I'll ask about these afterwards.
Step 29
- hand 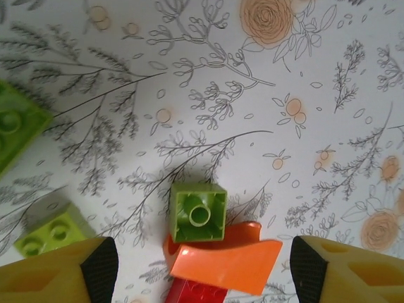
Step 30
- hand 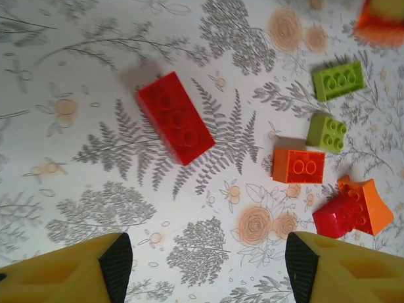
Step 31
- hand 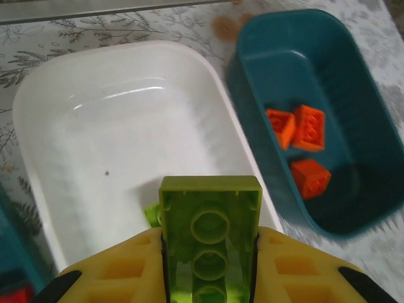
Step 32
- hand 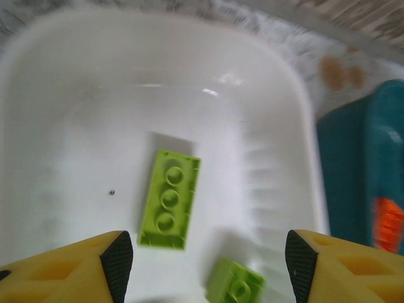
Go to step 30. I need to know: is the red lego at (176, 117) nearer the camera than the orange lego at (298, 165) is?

yes

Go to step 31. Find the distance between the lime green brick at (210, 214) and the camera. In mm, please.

The lime green brick at (210, 214) has a depth from the camera of 81 mm.

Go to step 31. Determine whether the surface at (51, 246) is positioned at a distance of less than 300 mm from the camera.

yes

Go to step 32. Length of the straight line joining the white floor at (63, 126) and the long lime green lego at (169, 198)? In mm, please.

Taking depth into account, the white floor at (63, 126) and the long lime green lego at (169, 198) are 83 mm apart.

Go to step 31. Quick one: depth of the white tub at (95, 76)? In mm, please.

The depth of the white tub at (95, 76) is 218 mm.

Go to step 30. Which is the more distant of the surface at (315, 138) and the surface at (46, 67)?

Between the surface at (315, 138) and the surface at (46, 67), the more distant from the lens is the surface at (315, 138).

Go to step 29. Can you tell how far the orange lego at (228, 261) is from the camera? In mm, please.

The image puts the orange lego at (228, 261) at a depth of 165 mm.

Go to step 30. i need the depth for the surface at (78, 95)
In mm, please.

Along the camera's viewing axis, the surface at (78, 95) is 181 mm out.

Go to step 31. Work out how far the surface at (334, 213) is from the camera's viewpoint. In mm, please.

The estimated depth of the surface at (334, 213) from the camera is 294 mm.

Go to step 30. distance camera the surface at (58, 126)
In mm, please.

As far as I can tell, the surface at (58, 126) is 178 mm from the camera.

